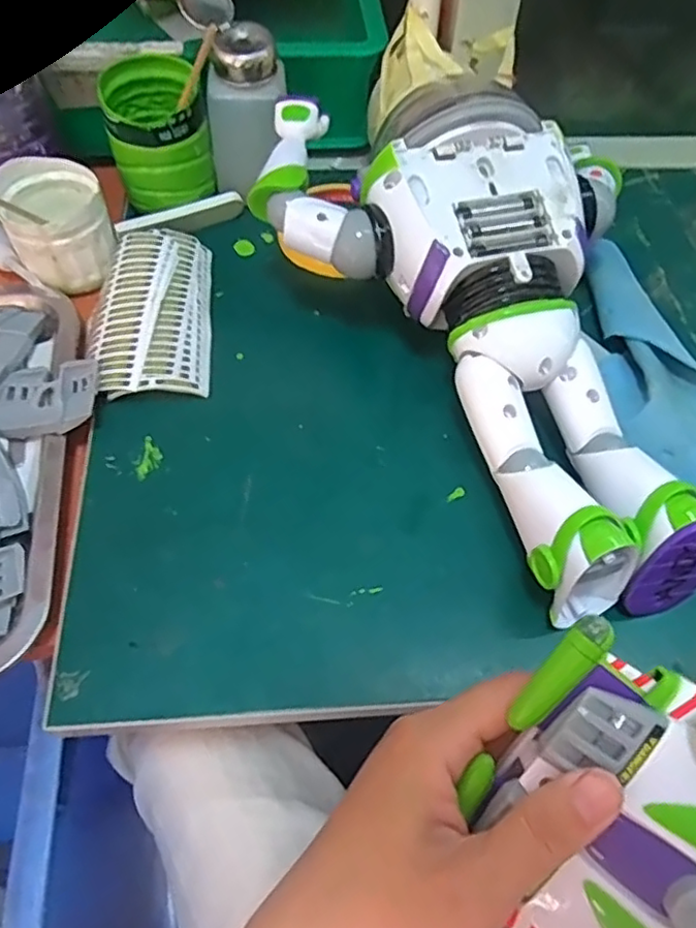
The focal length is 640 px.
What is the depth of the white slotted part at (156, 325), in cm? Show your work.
Endpoints: (149, 229), (149, 391)
Real span ≈ 10.1 cm
Span in the image = 391 - 229 = 162 px
Distance = focal length * real span / span in the image = 640 * 10.1 / 162 = 39.9 cm
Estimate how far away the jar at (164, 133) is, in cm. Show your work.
Endpoints: (140, 54), (176, 206)
Real span ≈ 10.4 cm
Span in the image = sqrt((176 - 140)^2 + (206 - 54)^2) = 156 px
Distance = focal length * real span / span in the image = 640 * 10.4 / 156 = 42.7 cm
